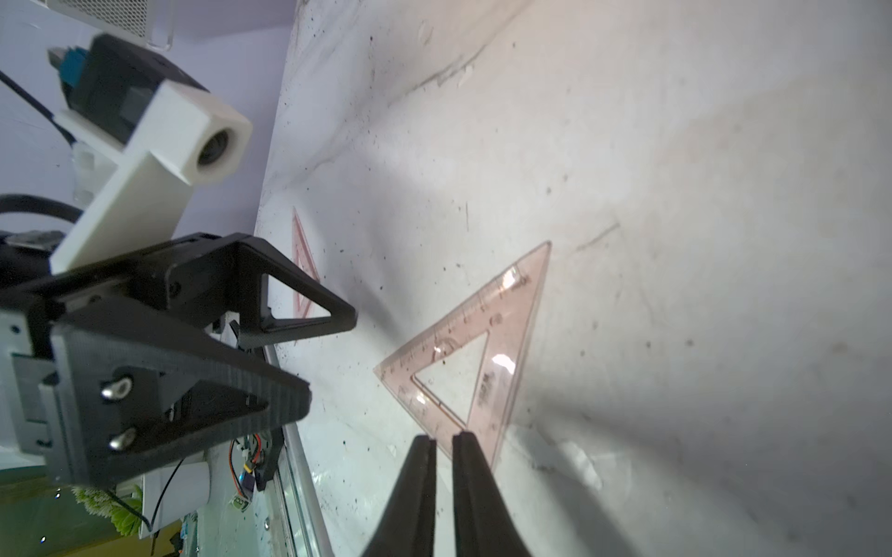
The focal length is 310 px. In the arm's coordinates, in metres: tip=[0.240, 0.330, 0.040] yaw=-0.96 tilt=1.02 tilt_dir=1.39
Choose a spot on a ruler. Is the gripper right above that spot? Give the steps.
Ruler: pixel (497, 312)
Going straight down, the gripper lands at: (498, 433)
Gap right in the picture: about 0.002 m
Gap up in the picture: about 0.040 m
Picture right, in the arm's axes = (cos(yaw), sin(yaw)) = (cos(-0.96), sin(-0.96)) = (0.574, -0.819)
Picture up, in the arm's axes = (-sin(yaw), cos(yaw)) = (0.819, 0.574)
Move = gap right * picture right + gap up * picture up = 0.002 * (0.574, -0.819) + 0.040 * (0.819, 0.574) = (0.034, 0.021) m
New position = tip + move = (0.240, 0.330) + (0.034, 0.021) = (0.274, 0.351) m
Length of the move = sqrt(0.034^2 + 0.021^2) = 0.040 m
Lined up (within 0.02 m)? 0.040 >= 0.02, so no
